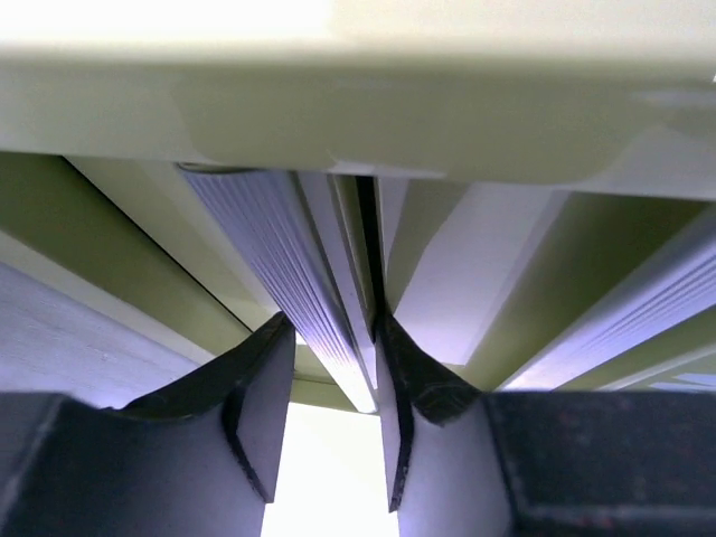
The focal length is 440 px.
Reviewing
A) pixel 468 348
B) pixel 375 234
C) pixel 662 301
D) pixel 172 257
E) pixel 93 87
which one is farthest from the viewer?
pixel 468 348

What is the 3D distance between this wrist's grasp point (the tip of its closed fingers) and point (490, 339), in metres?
0.051

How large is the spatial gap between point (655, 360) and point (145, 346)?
14.5 cm

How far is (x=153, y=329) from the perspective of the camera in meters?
0.135

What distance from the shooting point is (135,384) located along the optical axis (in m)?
0.156

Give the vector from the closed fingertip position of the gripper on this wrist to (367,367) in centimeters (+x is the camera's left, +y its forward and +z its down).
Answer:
(-1.2, 1.8, 1.9)

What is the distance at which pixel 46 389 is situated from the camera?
11.7 centimetres

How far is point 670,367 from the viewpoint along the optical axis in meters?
0.091

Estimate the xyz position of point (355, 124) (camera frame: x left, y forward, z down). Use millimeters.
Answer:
(-1, 41, -14)

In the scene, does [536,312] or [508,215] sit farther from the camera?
[536,312]

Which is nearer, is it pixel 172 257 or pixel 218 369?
pixel 218 369

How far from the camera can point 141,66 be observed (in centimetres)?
3.8

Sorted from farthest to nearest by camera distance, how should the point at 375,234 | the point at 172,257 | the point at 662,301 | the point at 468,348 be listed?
the point at 468,348, the point at 172,257, the point at 375,234, the point at 662,301

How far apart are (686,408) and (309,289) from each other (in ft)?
0.205

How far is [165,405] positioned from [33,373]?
2.59 inches

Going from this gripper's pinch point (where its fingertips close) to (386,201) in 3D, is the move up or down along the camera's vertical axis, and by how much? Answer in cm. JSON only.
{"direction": "up", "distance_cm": 3.0}

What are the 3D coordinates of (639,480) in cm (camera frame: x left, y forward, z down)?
(-2.0, 3.0, 1.4)

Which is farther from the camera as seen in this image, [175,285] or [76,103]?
[175,285]

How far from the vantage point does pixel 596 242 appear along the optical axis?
0.077 meters

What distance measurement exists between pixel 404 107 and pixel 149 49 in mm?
22

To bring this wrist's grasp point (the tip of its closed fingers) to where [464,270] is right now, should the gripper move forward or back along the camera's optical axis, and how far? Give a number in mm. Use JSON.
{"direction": "back", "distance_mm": 48}

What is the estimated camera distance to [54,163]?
8.5 centimetres

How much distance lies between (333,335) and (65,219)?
6.7cm

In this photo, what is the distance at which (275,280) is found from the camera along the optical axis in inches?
3.26

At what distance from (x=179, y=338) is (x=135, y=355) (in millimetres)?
20

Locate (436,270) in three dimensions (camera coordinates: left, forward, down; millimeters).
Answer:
(-21, 104, -1)

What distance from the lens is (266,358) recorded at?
0.109 metres
